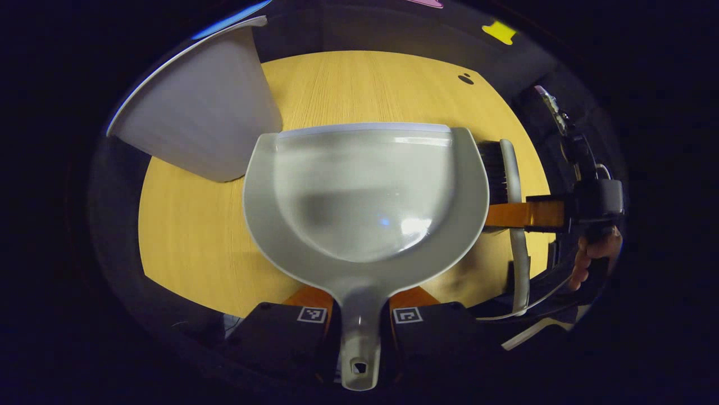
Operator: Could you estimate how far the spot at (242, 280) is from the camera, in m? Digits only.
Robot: 0.140
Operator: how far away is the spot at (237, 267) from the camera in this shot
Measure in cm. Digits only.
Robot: 14.2
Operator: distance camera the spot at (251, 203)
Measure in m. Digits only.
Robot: 0.123
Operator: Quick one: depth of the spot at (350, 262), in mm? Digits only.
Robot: 131
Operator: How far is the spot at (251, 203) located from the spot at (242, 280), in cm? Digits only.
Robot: 9.7
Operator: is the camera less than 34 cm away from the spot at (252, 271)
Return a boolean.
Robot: True
